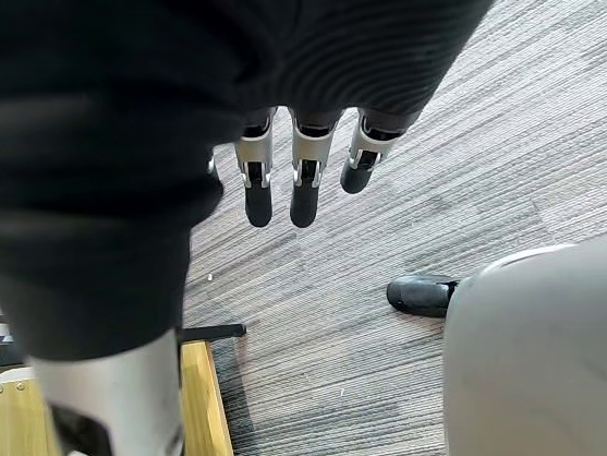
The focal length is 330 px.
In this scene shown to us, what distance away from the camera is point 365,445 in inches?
21.47

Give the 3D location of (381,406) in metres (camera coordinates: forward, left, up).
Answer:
(0.545, -0.128, -0.294)

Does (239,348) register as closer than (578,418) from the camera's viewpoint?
No

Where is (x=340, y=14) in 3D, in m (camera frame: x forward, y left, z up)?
(0.048, -0.005, 0.030)

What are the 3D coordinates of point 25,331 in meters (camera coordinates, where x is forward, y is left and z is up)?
(0.043, 0.039, -0.014)

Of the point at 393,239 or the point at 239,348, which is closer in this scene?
the point at 393,239

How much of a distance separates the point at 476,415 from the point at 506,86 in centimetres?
58.0

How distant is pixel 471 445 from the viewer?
0.108 meters

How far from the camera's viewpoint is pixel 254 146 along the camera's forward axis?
117 mm

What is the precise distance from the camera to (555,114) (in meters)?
0.509

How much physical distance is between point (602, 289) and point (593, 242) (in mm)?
23

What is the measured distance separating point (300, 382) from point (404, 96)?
2.063 feet

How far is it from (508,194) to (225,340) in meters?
0.594

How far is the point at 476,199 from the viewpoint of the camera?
53.6cm

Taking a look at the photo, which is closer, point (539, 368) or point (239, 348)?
point (539, 368)

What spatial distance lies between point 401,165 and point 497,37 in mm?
245

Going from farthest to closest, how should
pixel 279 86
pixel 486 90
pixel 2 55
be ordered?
pixel 486 90 > pixel 279 86 > pixel 2 55

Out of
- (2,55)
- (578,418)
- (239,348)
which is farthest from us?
(239,348)

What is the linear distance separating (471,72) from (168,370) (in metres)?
0.659

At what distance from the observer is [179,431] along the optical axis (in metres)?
0.061

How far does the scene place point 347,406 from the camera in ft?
1.866

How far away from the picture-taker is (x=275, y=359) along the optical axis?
645 mm

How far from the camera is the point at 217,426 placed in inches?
22.11
